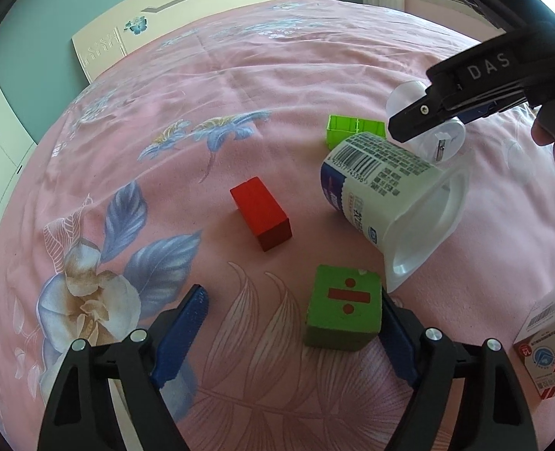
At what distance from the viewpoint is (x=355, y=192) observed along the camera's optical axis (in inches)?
3.85

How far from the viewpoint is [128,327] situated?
11.4 centimetres

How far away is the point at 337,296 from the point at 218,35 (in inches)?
33.40

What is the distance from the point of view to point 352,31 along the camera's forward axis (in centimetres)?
35.2

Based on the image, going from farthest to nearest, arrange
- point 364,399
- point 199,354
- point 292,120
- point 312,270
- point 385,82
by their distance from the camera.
point 385,82, point 292,120, point 312,270, point 199,354, point 364,399

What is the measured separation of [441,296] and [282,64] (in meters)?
0.334

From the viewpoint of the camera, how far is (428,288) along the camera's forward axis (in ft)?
0.328

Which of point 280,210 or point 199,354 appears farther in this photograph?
point 280,210

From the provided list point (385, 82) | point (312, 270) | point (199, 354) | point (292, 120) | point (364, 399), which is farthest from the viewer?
point (385, 82)

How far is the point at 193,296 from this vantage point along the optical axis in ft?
0.328

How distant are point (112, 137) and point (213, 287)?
0.288 meters

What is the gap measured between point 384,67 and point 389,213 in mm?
280

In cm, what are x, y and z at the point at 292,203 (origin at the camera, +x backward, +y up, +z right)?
(-14.8, 1.4, 1.0)

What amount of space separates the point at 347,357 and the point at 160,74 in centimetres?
59.5

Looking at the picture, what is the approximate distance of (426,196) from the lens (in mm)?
69

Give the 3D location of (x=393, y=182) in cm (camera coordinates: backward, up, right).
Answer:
(-8.4, 1.7, 4.5)

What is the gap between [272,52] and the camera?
322 mm

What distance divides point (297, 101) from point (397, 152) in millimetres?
142

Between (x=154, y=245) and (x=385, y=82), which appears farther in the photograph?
(x=385, y=82)

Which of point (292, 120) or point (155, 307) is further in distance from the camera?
point (292, 120)

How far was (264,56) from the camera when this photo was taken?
316 mm

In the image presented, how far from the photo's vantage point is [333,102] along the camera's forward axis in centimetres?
19.4

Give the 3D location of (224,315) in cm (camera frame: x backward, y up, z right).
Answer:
(-11.1, -4.6, -2.7)
